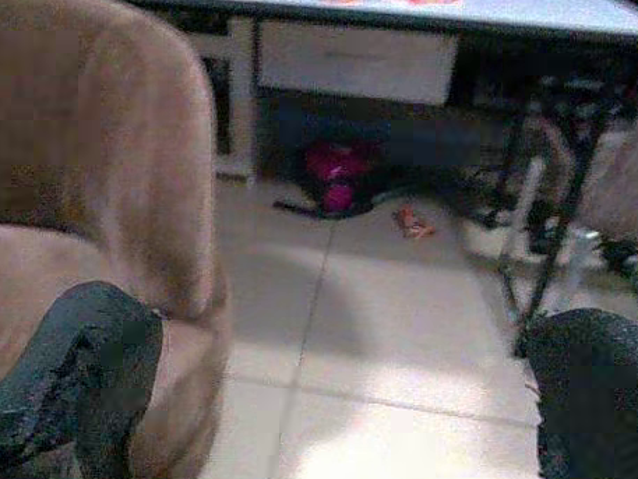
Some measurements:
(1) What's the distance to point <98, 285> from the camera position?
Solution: 9.5 centimeters
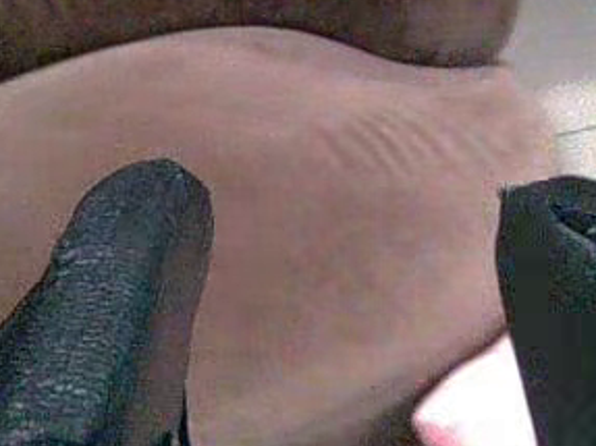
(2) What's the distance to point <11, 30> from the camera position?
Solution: 84.7 centimeters
